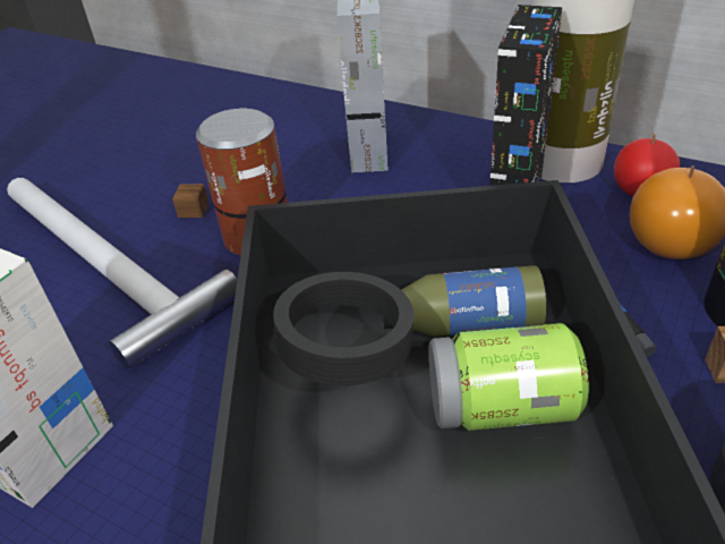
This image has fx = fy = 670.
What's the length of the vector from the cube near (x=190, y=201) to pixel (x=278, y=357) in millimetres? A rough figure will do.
223
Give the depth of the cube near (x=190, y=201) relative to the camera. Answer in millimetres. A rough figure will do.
668
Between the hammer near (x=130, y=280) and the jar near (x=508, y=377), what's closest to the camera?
jar
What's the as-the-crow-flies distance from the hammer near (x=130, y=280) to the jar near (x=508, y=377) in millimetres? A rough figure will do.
334
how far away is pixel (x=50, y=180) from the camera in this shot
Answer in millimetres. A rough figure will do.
757
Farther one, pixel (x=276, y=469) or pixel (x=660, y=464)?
pixel (x=276, y=469)
